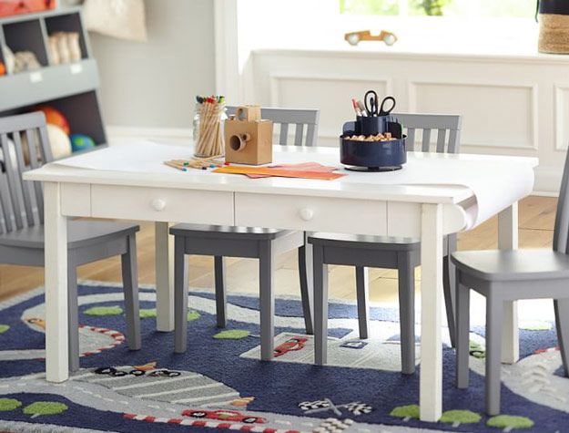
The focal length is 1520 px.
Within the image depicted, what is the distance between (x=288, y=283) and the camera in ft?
21.0

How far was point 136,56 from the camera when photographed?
937 cm

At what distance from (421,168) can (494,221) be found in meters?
3.18

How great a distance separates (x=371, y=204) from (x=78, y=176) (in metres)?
0.95

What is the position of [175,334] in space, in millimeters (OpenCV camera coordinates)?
(-369, 397, 5119)

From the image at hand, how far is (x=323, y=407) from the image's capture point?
14.3 feet

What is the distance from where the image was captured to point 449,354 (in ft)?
16.4

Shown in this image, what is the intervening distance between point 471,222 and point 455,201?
5.5 inches

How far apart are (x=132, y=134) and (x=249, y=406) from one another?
17.1 ft

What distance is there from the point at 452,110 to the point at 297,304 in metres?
3.00

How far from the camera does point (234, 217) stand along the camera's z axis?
438 centimetres

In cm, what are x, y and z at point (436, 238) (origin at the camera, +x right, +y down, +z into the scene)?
(41, 6, 408)

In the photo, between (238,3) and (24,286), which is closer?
(24,286)

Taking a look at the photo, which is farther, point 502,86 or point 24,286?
point 502,86

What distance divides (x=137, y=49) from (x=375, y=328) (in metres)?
4.34

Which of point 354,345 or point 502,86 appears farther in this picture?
point 502,86

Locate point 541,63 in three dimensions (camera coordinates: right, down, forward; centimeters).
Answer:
(140, -84, 828)

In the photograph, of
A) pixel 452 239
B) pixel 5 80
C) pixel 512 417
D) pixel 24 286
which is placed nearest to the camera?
pixel 512 417

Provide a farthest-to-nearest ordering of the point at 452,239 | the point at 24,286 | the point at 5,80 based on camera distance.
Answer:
the point at 5,80
the point at 24,286
the point at 452,239

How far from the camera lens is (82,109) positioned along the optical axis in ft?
29.3

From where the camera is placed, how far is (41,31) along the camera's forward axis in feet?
27.5

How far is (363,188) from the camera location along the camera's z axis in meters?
4.18

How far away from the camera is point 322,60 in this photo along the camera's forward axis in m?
8.95
